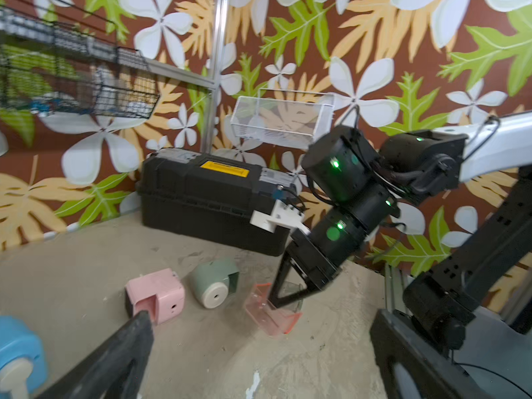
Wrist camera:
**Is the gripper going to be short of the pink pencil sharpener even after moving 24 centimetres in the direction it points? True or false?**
False.

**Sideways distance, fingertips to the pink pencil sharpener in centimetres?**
Left: 17.5 centimetres.

